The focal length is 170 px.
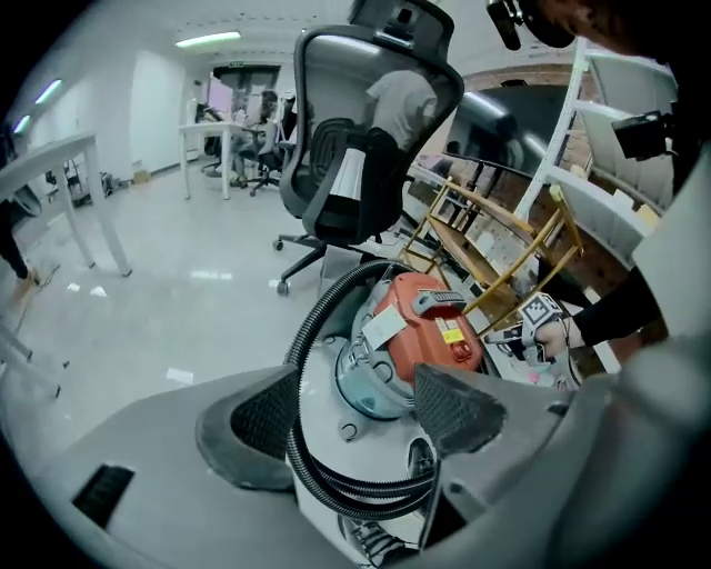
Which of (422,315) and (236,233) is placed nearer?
(422,315)

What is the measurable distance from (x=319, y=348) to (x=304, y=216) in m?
0.51

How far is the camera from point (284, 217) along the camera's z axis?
54.01 inches

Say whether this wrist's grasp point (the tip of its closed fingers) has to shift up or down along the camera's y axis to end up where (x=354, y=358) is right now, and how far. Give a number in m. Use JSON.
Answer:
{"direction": "down", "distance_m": 0.105}

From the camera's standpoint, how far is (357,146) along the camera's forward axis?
0.43 metres

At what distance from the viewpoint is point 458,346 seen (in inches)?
11.10

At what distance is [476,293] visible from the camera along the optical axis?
0.91m

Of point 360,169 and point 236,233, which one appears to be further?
point 236,233

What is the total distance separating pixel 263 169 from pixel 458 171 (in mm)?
2370

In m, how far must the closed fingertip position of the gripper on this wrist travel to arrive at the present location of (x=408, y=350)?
0.21

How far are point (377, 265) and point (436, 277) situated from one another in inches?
35.23

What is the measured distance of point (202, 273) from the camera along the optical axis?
0.70m

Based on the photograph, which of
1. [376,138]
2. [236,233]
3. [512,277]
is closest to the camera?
[376,138]

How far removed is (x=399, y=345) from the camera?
299mm

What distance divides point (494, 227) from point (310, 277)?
1667 millimetres

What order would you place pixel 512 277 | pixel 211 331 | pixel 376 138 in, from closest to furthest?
pixel 376 138, pixel 211 331, pixel 512 277

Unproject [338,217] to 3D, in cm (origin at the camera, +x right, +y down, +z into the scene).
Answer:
(-6.8, -24.0, 57.8)

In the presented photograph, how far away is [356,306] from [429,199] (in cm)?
228.5

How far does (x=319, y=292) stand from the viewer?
0.51 m

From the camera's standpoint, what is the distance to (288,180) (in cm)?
52.1

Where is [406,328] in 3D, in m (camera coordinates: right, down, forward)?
(0.091, 0.083, 0.302)

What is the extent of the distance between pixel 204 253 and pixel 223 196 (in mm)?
988

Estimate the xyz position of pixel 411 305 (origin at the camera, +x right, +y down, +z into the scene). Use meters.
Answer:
(0.105, 0.041, 0.316)

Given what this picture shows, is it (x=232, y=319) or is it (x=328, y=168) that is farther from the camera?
(x=232, y=319)

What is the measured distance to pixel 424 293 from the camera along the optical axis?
0.30 metres

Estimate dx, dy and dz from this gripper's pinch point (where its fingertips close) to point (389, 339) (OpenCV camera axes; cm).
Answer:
(5.4, 5.4, 20.4)

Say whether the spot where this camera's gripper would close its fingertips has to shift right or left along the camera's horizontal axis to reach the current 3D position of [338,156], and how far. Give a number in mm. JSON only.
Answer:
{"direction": "left", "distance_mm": 67}
